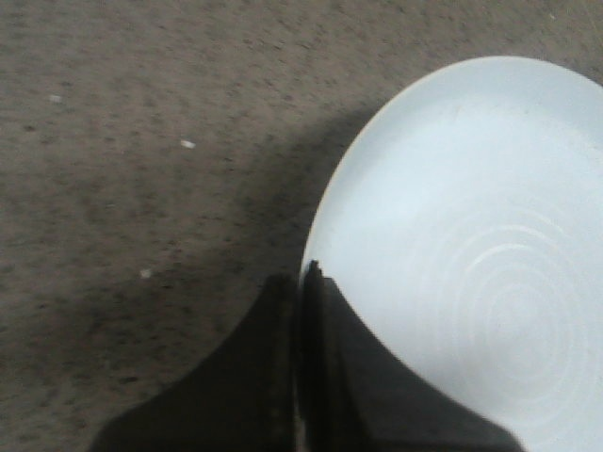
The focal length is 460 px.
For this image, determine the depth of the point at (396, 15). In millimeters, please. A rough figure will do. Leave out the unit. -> 264
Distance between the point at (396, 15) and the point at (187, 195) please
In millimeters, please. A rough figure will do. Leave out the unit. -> 159
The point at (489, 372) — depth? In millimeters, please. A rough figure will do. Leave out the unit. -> 168
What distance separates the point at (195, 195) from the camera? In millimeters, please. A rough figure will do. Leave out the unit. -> 203
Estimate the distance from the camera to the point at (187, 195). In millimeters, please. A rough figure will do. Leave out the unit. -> 202
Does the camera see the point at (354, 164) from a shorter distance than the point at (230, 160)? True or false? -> True.
